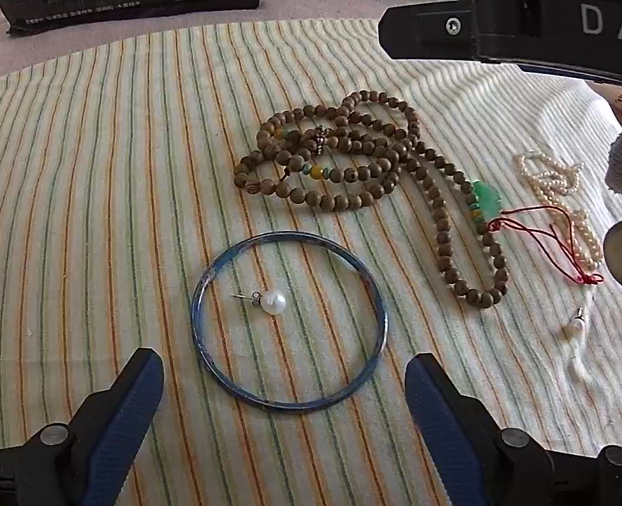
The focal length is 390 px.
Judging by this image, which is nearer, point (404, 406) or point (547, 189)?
point (404, 406)

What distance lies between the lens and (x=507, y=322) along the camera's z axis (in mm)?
155

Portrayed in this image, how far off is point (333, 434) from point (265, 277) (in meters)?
0.063

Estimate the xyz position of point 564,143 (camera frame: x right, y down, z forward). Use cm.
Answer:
(19.8, -8.4, 25.0)

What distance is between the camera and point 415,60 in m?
0.260

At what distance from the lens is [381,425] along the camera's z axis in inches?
4.88

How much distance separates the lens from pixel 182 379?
0.121 meters

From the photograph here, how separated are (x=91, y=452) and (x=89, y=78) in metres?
0.225

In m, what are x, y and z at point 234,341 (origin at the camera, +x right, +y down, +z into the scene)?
(-0.026, 0.030, 0.131)

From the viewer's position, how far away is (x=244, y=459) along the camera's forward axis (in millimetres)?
110

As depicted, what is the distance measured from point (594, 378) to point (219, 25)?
31.8cm

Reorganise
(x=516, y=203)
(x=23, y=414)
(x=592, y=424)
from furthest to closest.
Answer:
(x=516, y=203) → (x=592, y=424) → (x=23, y=414)

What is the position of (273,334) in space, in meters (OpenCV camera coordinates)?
(-0.013, 0.028, 0.135)

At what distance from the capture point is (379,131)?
0.670 ft

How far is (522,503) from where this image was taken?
0.162ft

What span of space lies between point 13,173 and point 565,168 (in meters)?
0.330

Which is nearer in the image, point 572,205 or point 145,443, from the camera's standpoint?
point 145,443

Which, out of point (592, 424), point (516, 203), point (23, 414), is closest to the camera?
point (23, 414)

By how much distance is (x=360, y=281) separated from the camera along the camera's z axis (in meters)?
0.154

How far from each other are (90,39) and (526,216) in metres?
0.320

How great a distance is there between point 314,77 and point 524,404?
20.9 centimetres

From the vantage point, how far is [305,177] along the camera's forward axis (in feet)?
0.577

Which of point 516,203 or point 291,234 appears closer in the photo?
point 291,234
